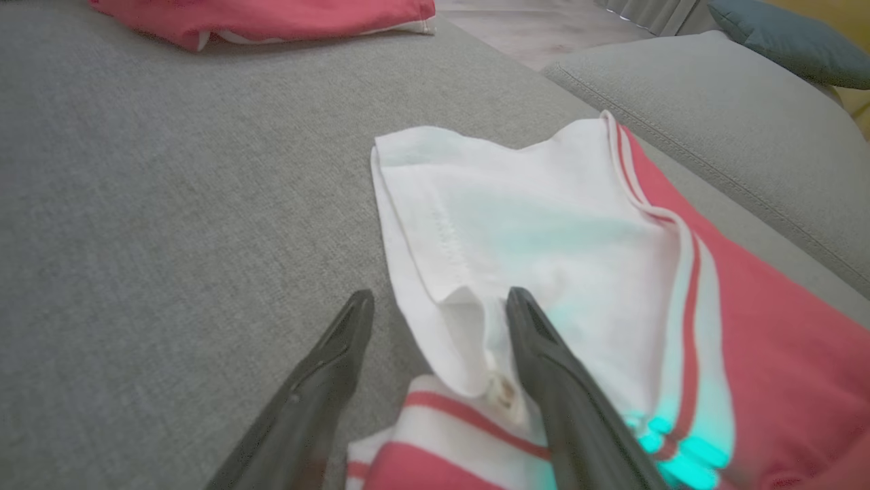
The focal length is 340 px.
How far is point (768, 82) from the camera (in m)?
0.62
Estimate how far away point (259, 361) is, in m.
0.09
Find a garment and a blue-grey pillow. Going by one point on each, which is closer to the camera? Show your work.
Garment: pixel (249, 21), depth ≈ 16.2 cm
Blue-grey pillow: pixel (786, 36), depth ≈ 97.5 cm
Depths: 16.2 < 97.5
Closer: garment
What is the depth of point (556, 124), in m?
0.21
